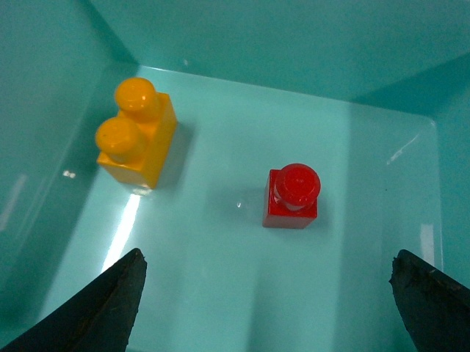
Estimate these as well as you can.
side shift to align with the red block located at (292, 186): 23 millimeters right
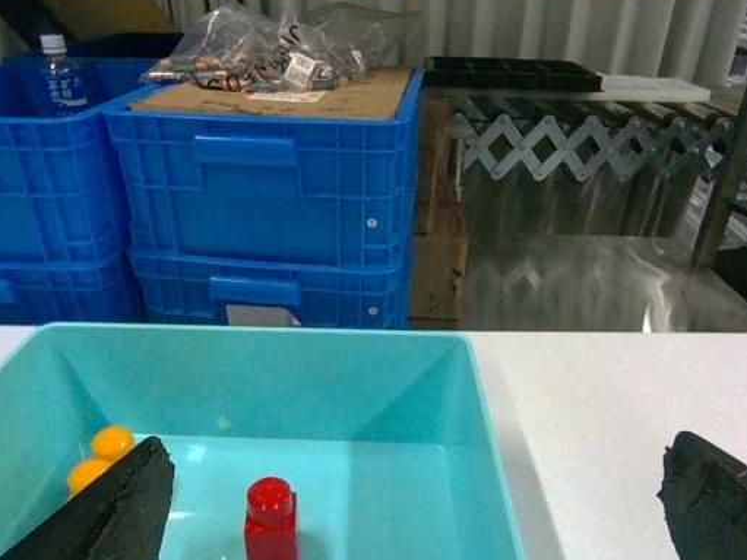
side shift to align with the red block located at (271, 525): 61 millimeters left
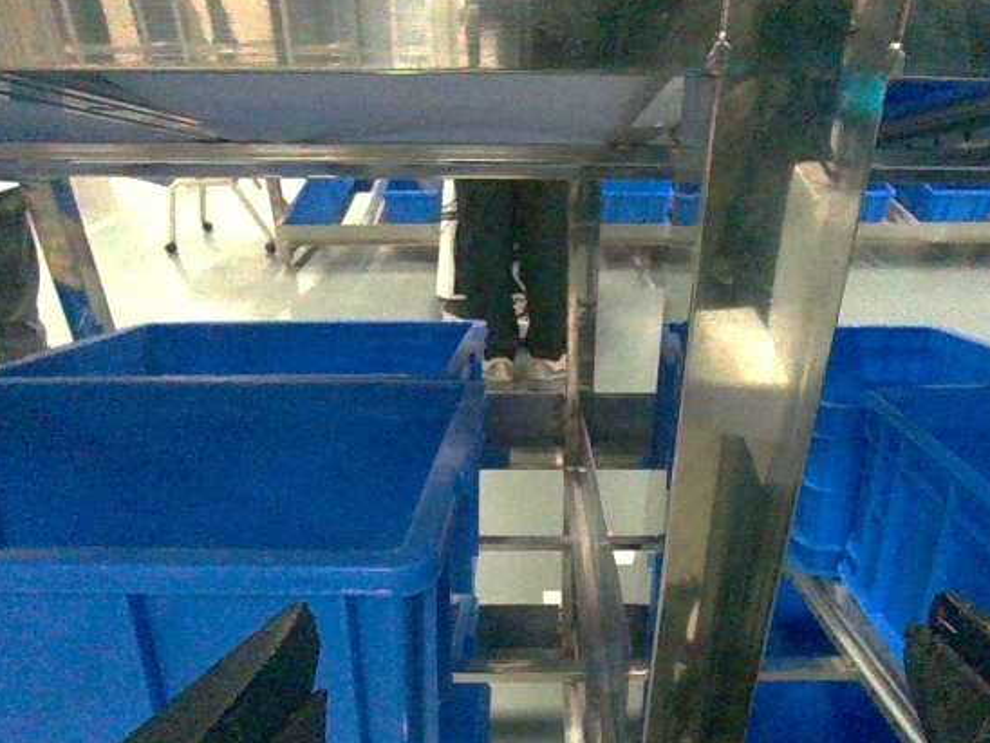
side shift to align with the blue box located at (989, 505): 234 millimeters right
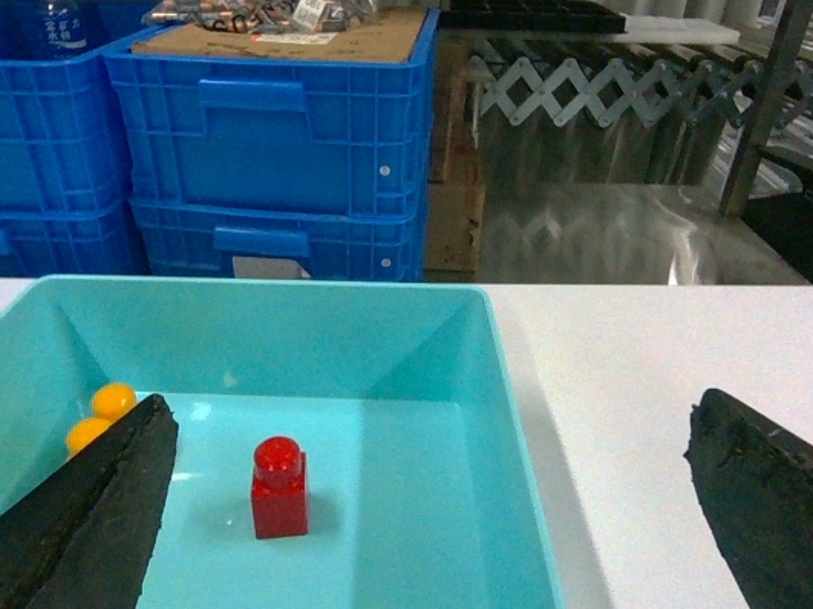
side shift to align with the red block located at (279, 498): 61 millimeters left
